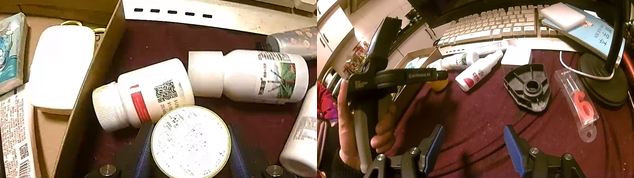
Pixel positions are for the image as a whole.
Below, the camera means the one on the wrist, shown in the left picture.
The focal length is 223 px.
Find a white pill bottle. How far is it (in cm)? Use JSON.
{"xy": [143, 95], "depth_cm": 11.6}
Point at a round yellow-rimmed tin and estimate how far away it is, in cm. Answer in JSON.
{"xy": [191, 144], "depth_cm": 10.1}
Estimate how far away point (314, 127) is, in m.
0.12
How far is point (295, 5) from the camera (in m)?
0.18
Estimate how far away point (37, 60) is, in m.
0.13
